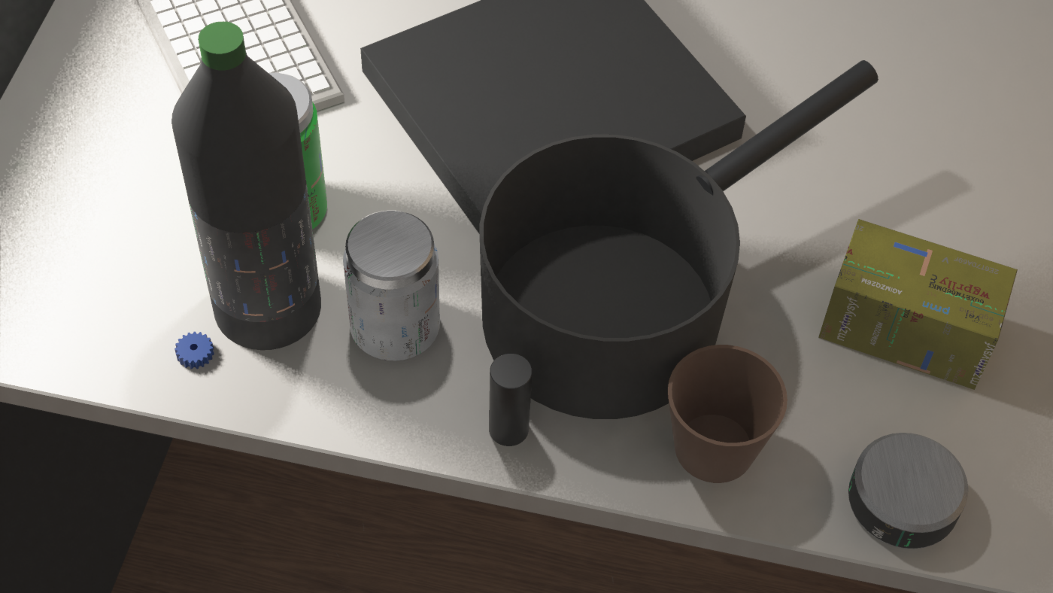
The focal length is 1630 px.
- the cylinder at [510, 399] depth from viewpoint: 1.21 m.
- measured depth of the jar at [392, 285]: 1.22 m.
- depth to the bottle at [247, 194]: 1.15 m.
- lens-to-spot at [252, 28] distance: 1.50 m.
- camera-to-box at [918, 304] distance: 1.27 m.
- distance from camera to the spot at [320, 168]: 1.34 m.
